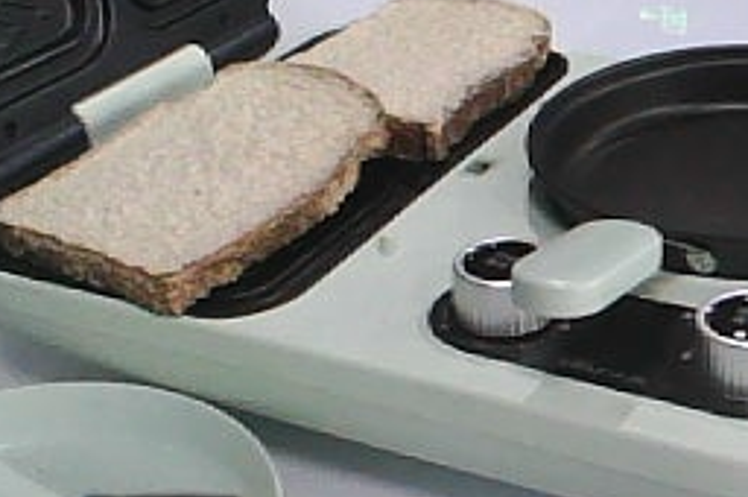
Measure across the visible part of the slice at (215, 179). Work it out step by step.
Physical span ≈ 13.4 cm
Endpoints: (61, 274), (362, 89)
Span in the image = √((362 - 61)² + (274 - 89)²) = 353 px
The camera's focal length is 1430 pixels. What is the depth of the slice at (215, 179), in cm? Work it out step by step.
Depth = focal length · physical span / span in the image = 1430 · 13.4 / 353 = 54.3 cm
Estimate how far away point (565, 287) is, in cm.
40.5
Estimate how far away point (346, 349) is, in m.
0.45
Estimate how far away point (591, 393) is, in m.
0.43
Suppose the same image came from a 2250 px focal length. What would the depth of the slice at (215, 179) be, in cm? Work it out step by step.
Depth = focal length · physical span / span in the image = 2250 · 13.4 / 353 = 85.4 cm
